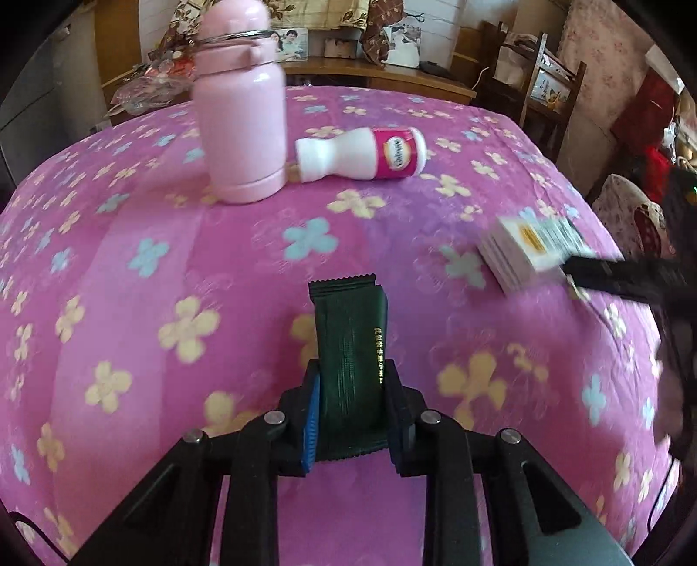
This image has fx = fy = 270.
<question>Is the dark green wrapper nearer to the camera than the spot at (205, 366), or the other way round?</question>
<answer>the dark green wrapper</answer>
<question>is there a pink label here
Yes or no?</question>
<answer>yes</answer>
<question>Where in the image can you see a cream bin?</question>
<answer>not in the image</answer>
